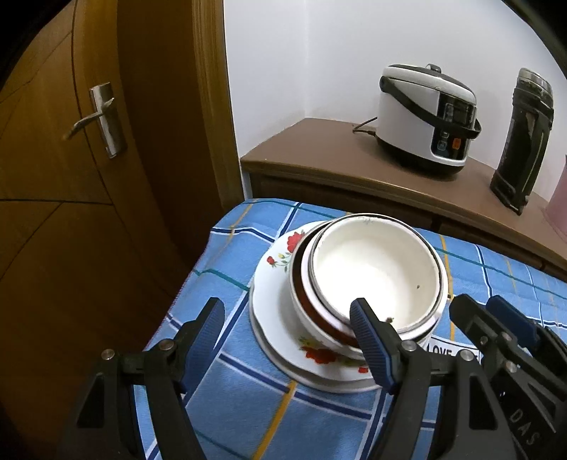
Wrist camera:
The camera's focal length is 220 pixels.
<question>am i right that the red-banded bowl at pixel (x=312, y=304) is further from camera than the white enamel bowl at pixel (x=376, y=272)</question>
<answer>nope</answer>
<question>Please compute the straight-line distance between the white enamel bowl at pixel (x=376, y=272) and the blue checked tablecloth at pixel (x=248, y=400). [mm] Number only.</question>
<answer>159</answer>
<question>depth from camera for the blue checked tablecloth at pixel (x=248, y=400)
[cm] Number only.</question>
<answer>15.0</answer>
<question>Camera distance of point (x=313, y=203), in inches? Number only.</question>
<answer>15.3</answer>
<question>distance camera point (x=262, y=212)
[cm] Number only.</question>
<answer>32.7</answer>
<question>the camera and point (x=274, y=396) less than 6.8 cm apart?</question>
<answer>nope</answer>
